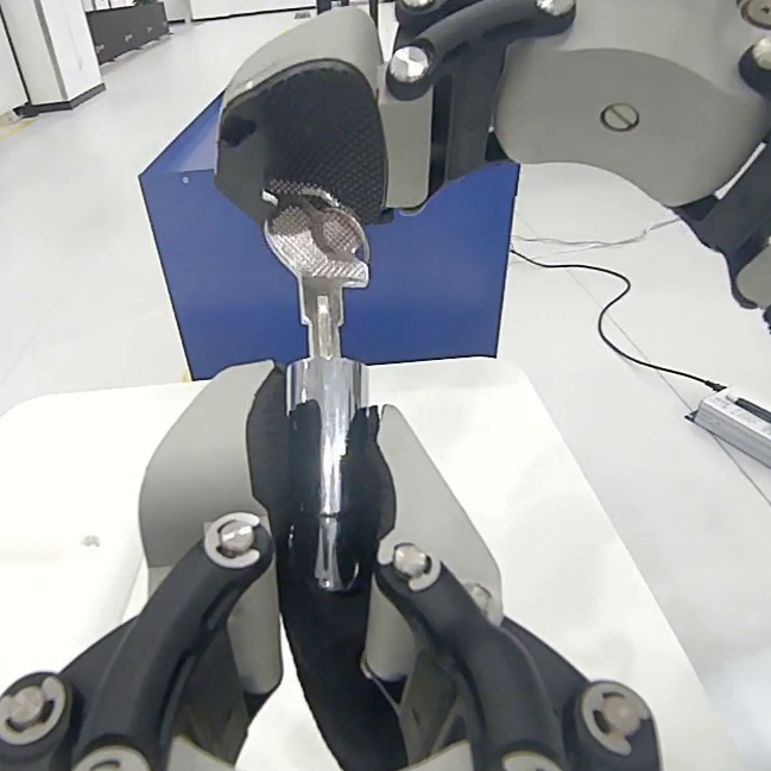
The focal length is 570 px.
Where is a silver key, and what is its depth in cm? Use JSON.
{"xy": [321, 242], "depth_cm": 13.9}
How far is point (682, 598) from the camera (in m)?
1.063
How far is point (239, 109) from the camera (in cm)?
12.6
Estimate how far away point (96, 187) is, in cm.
342.0
